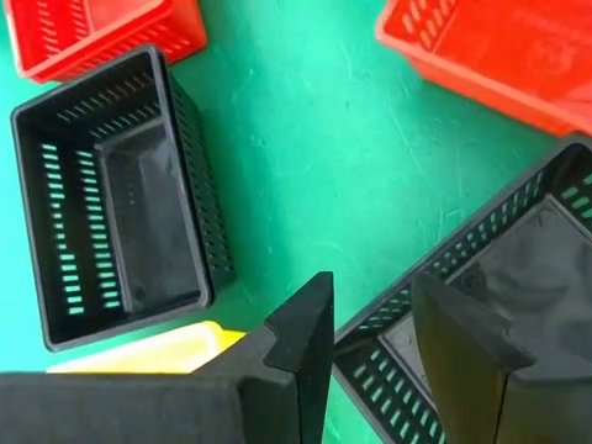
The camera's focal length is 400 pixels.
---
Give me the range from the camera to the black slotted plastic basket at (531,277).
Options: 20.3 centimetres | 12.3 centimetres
20.3 centimetres
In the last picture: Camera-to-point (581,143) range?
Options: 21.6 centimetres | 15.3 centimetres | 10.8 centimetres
15.3 centimetres
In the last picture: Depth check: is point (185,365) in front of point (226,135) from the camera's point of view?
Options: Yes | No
Yes
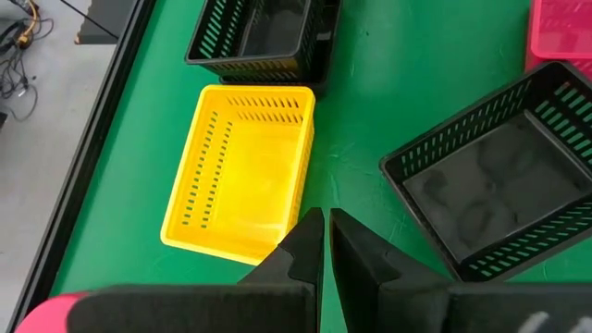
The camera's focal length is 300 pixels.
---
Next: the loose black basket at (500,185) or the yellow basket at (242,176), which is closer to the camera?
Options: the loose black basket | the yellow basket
the loose black basket
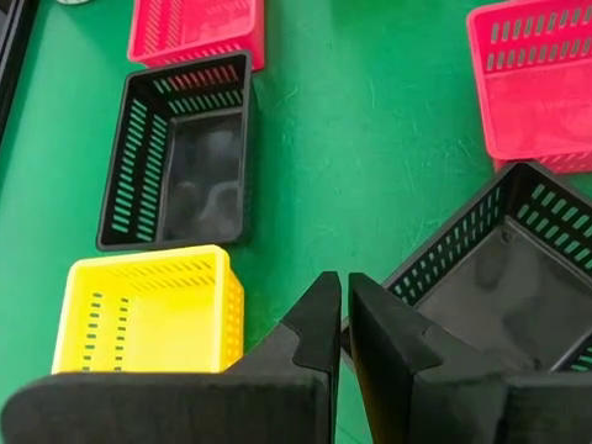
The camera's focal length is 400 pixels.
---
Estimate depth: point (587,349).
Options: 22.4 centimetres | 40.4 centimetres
22.4 centimetres
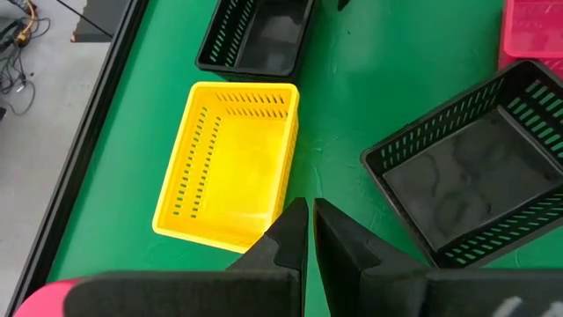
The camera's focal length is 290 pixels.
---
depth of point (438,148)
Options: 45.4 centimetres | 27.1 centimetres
27.1 centimetres
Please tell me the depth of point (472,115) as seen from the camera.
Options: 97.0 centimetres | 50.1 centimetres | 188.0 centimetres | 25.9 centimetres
25.9 centimetres
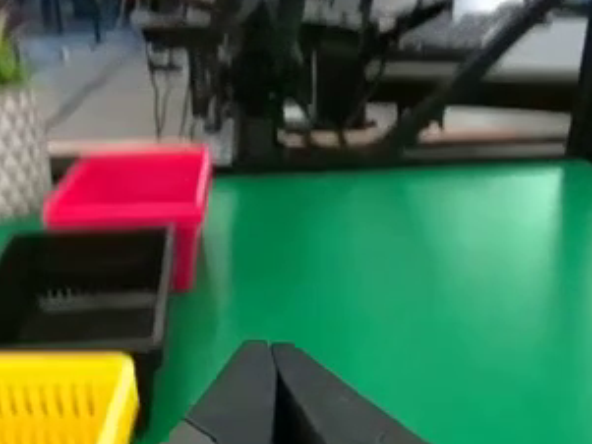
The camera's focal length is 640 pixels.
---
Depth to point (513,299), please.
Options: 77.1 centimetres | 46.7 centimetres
46.7 centimetres
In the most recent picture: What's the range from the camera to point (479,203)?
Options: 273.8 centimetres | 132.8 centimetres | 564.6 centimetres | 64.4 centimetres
64.4 centimetres
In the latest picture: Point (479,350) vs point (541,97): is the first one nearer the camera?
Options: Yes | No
Yes
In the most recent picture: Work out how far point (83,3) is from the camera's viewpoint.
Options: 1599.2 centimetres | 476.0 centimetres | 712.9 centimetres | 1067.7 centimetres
476.0 centimetres
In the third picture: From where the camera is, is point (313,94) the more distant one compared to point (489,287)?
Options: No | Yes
Yes
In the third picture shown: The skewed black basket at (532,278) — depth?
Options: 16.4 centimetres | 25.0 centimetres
25.0 centimetres
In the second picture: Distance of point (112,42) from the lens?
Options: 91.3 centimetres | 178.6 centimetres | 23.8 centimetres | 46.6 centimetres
178.6 centimetres
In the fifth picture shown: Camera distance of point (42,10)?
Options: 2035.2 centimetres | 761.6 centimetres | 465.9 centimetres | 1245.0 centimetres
465.9 centimetres
